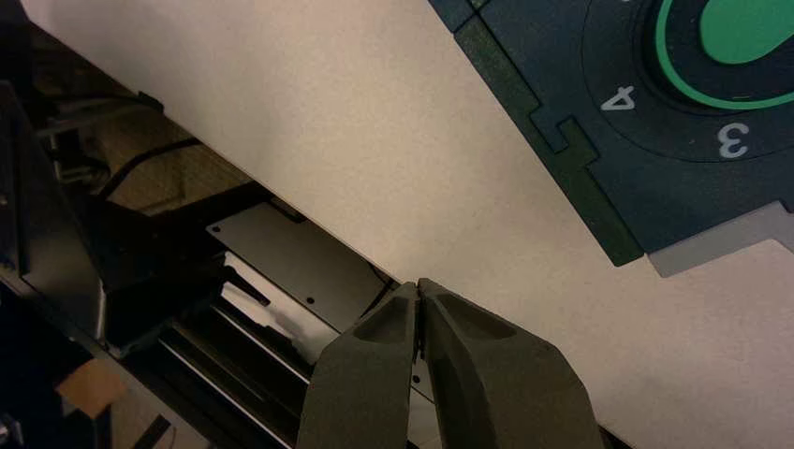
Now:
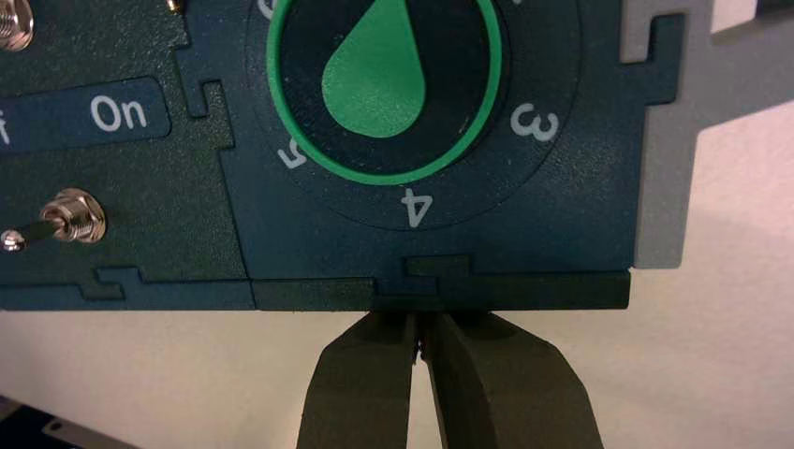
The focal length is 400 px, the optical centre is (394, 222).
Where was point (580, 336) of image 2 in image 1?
out of view
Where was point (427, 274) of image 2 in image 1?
moved
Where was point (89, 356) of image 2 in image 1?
[329, 127]
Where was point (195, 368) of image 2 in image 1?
[444, 157]
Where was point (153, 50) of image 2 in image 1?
out of view
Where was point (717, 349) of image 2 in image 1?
out of view
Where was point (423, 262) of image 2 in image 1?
moved
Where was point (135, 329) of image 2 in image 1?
[395, 102]
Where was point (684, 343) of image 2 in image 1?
out of view
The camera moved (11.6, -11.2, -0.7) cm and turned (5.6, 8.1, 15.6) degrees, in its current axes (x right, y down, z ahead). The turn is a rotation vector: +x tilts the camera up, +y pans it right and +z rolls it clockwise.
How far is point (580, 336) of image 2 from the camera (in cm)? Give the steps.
In image 1: out of view, so can't triangulate
Depth by eye ≈ 19.5 cm
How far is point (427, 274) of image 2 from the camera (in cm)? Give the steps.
In image 1: it moved, so can't triangulate
Depth by eye ≈ 9.9 cm
